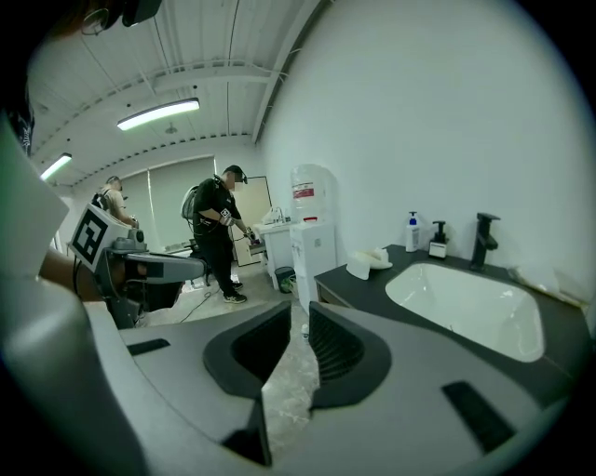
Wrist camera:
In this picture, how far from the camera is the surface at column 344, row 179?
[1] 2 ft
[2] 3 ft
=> [2]
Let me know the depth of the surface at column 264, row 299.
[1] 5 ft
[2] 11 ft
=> [1]
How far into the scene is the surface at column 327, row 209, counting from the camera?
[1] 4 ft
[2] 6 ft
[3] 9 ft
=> [1]
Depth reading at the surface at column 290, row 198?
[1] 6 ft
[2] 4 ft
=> [1]
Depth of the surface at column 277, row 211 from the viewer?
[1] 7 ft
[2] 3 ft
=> [1]
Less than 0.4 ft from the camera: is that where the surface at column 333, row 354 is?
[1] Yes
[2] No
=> [1]
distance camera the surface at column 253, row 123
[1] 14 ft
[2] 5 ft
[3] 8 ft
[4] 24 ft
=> [3]
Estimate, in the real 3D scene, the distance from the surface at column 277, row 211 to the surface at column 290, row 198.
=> 1 ft
